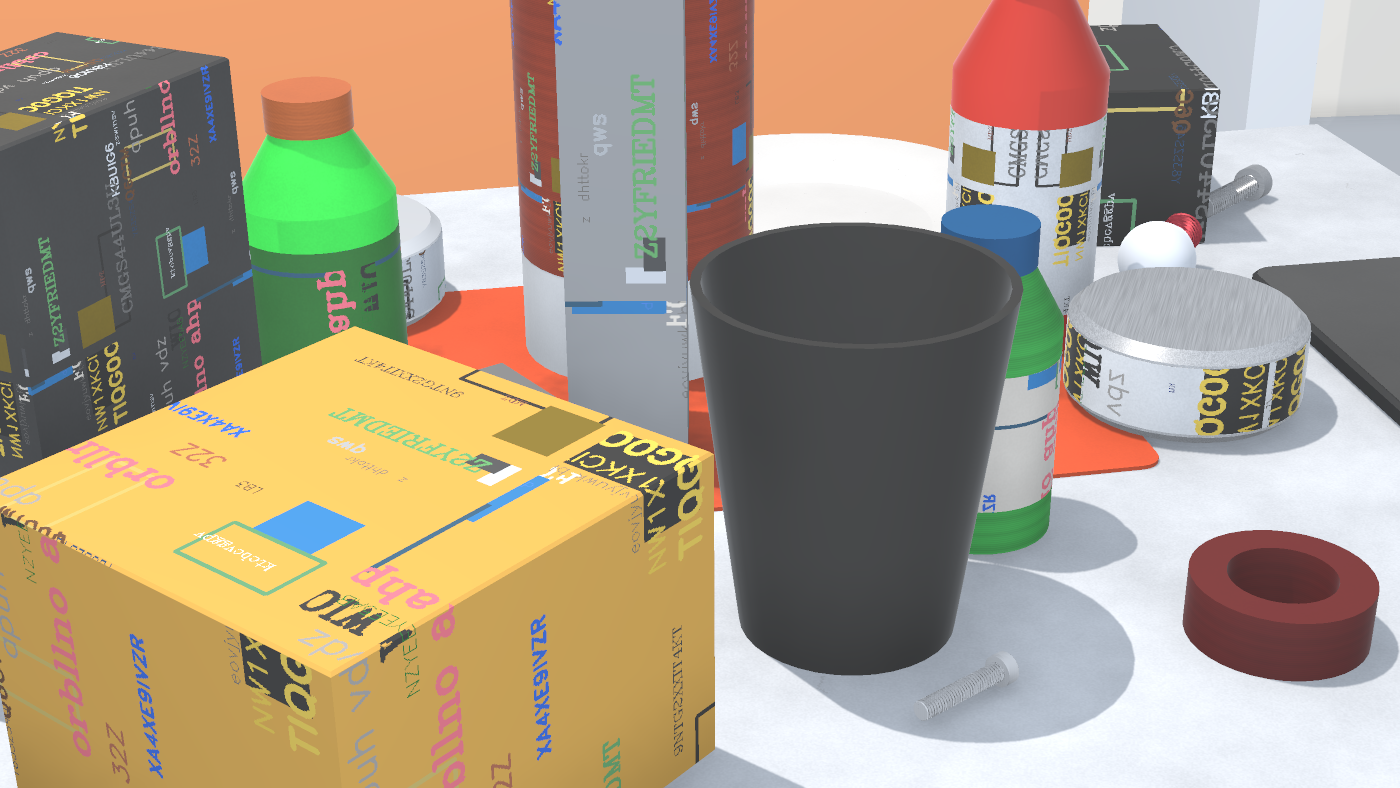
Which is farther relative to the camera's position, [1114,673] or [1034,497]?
[1034,497]

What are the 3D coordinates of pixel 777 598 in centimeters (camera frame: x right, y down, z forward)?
(2.2, 5.8, 57.8)

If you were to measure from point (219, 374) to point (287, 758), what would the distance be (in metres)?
0.183

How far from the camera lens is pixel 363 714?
433mm

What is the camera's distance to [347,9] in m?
1.240

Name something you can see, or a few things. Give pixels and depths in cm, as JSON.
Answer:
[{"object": "bulb", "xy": [1161, 244], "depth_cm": 81.4}, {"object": "bolt", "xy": [1241, 189], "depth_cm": 91.9}]

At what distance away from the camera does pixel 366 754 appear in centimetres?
43.7

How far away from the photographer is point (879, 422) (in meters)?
0.537

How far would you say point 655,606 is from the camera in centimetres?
51.0

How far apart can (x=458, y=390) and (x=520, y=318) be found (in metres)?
0.271

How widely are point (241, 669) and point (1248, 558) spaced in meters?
0.311

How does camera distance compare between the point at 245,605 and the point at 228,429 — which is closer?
the point at 245,605

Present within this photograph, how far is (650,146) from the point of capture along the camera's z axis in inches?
25.62

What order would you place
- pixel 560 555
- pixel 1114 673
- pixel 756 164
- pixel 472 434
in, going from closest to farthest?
pixel 560 555 < pixel 472 434 < pixel 1114 673 < pixel 756 164

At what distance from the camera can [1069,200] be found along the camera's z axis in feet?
2.477

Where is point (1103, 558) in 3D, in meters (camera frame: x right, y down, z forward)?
(0.127, 0.052, 0.643)

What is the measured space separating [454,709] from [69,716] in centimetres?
10.9

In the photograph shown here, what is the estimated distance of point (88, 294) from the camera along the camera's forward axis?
1.775ft
